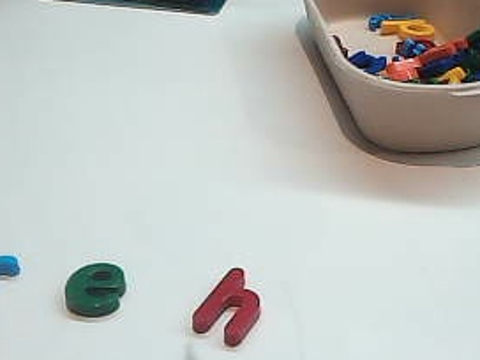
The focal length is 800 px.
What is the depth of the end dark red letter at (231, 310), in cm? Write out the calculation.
True size ≈ 2.2 cm
Endpoints: (210, 293), (252, 328)
Size in the image = √((252 - 210)² + (328 - 293)²) = 55 px
Distance = focal length · true size / size in the image = 800 · 2.2 / 55 = 32.0 cm
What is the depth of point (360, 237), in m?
0.347
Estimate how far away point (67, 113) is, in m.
0.427
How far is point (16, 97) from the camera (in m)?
0.440
